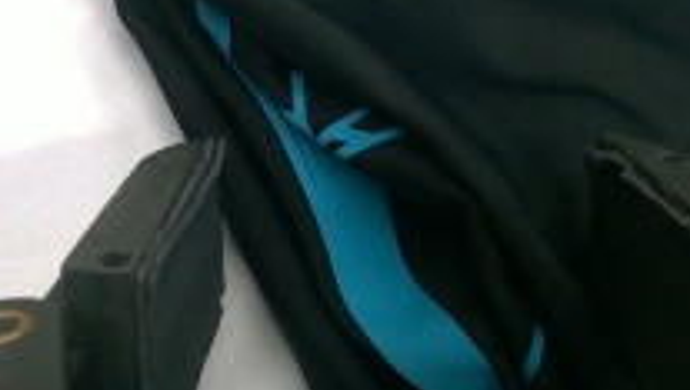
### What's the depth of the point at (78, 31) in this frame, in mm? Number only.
121

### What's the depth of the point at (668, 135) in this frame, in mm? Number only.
105

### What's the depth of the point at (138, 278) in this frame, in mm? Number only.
64

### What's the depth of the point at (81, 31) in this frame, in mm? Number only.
121

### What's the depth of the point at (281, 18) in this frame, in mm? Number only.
90

